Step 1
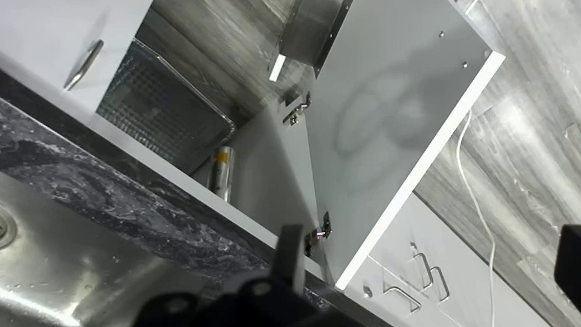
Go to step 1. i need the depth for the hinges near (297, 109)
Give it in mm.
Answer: 1268
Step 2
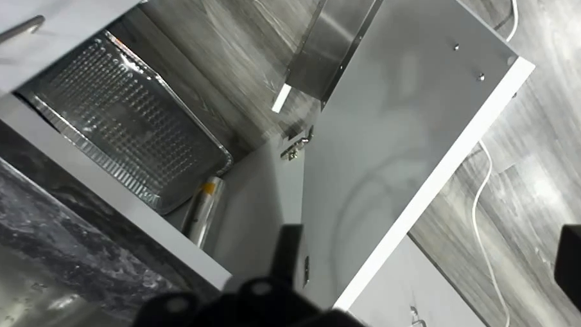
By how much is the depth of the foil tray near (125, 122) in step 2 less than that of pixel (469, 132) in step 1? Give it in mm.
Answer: 233
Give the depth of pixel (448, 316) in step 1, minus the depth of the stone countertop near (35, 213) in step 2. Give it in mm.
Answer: 650
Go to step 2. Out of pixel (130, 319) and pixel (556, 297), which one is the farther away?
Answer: pixel (556, 297)
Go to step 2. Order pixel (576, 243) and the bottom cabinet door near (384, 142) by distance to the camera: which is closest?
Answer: pixel (576, 243)
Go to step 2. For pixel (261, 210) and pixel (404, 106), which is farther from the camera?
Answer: pixel (261, 210)
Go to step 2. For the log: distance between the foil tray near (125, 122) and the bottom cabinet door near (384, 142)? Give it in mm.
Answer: 929
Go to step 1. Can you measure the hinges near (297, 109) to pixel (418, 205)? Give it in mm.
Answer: 577
